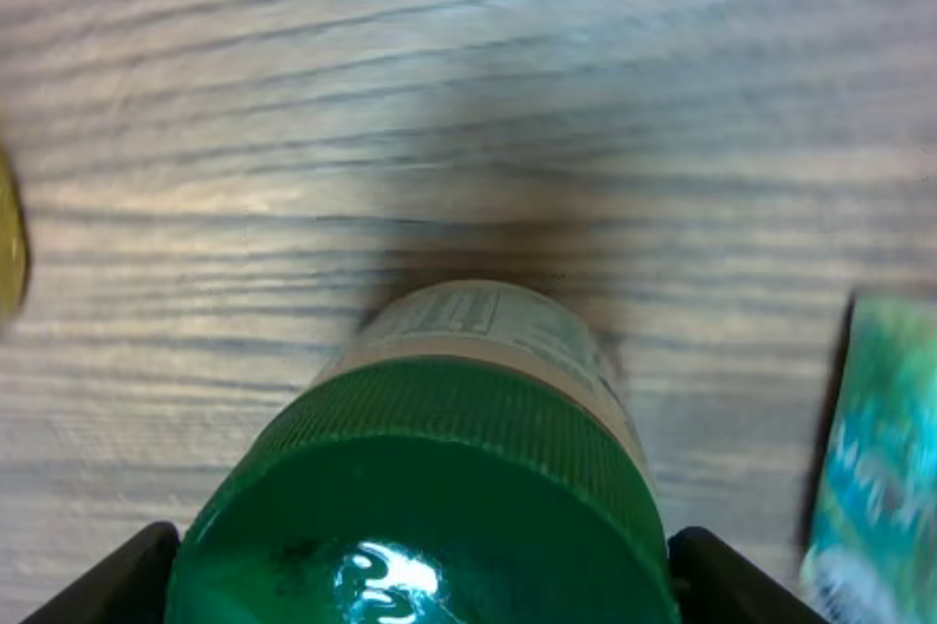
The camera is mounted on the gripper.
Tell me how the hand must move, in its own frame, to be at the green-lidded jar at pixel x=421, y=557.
left 3 mm; up 12 mm; back 11 mm
